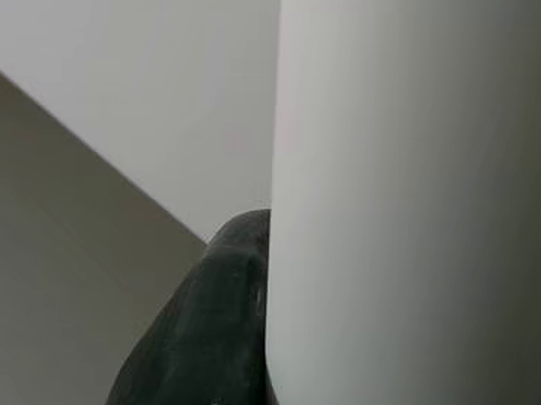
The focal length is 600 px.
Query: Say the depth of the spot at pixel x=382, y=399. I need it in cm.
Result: 5.5cm
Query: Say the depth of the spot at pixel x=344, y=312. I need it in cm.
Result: 5.5cm
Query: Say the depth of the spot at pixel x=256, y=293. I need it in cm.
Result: 6.7cm
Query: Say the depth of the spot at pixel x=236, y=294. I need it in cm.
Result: 6.6cm
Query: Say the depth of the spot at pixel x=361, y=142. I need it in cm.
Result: 5.5cm
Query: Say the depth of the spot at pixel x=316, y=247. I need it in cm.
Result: 5.6cm
